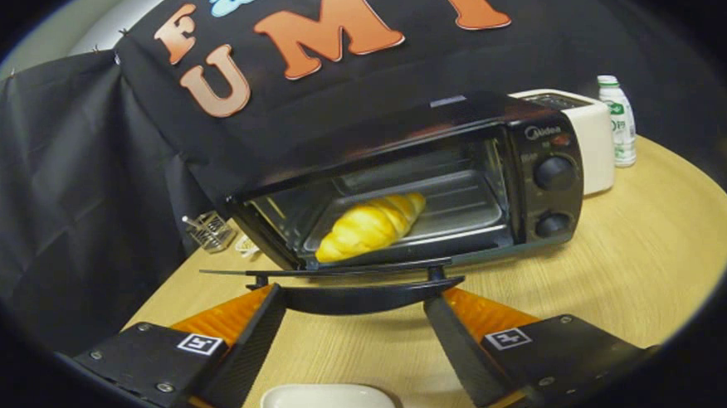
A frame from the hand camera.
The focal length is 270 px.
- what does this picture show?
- a gripper's two jaws reach toward an open black toaster oven with a yellow croissant inside, on a light wooden table.
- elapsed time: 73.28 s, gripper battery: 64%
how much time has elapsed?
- 73.28 s
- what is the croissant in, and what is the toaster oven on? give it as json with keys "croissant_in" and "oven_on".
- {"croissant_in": "toaster oven", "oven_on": "wooden table"}
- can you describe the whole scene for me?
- a black midea toaster oven sits open on a light wooden table with a yellow croissant inside, and a gripper with black and orange jaws is in front of it. a white appliance and a white bottle with green markings stand off to the right, and there's part of a white dish at the bottom. behind it all is a black cloth backdrop with big orange letters on it.
- The croissant at (x=368, y=225) vs the surface at (x=124, y=144), which is nearer the lens?
- the croissant at (x=368, y=225)
